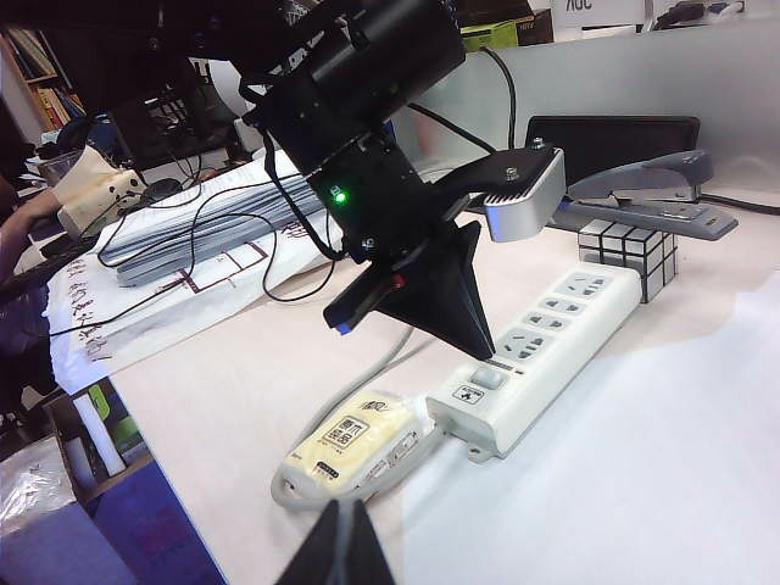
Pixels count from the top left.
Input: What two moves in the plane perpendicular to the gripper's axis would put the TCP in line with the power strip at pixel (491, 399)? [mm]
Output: right by 63 mm / down by 153 mm
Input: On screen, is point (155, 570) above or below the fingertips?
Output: below
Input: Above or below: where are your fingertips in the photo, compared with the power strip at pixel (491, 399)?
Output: below
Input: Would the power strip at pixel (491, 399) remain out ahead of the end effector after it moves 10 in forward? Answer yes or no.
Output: no
